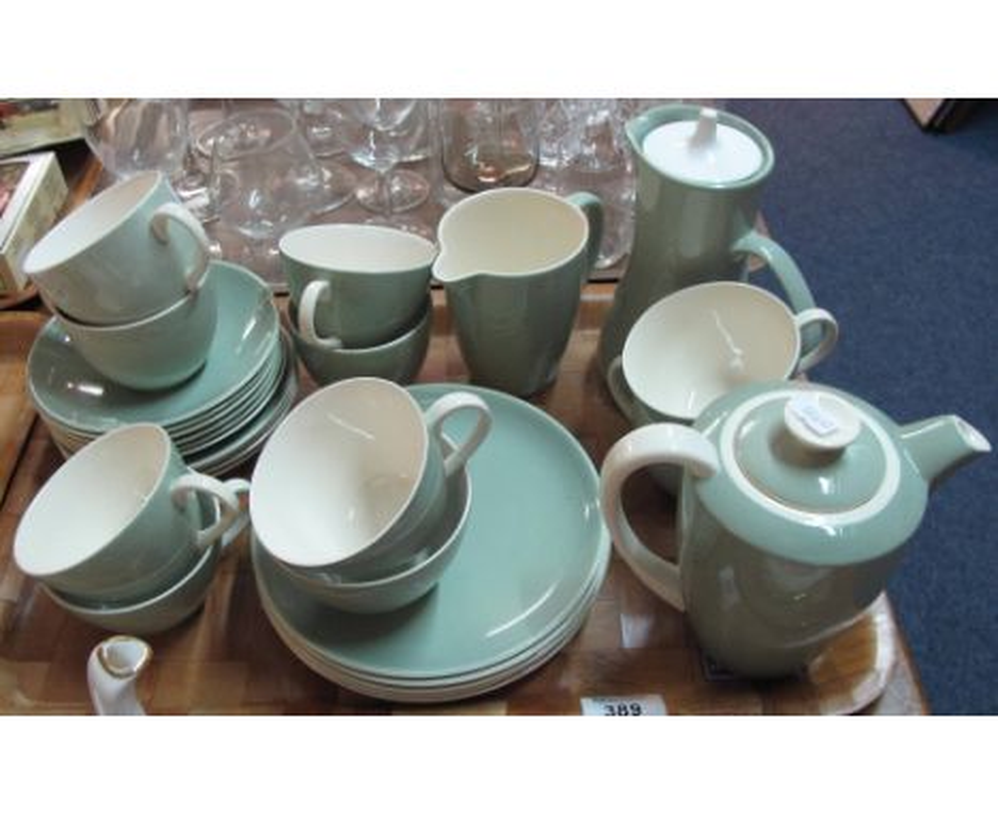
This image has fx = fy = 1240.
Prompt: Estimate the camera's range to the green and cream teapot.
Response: 55.5 centimetres

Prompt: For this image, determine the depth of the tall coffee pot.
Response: 69.2 centimetres

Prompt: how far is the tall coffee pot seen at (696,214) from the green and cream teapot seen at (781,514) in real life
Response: 20.8 centimetres

